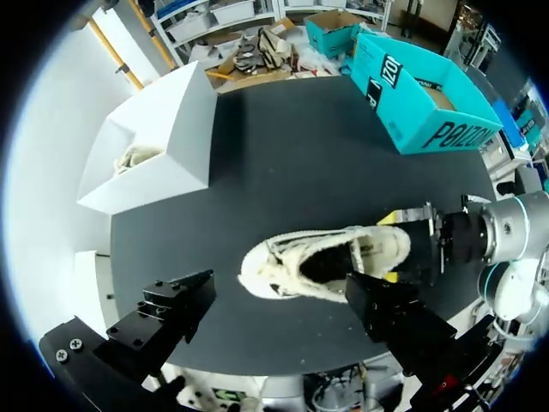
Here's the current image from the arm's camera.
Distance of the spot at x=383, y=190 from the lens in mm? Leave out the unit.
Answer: 301
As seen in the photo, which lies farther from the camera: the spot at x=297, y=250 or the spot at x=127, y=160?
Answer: spot at x=127, y=160
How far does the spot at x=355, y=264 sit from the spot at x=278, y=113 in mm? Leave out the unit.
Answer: 346
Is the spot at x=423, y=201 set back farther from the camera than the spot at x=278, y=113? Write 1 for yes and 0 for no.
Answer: 0
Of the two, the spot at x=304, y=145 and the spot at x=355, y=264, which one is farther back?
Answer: spot at x=304, y=145
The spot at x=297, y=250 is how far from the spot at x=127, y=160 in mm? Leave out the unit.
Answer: 449
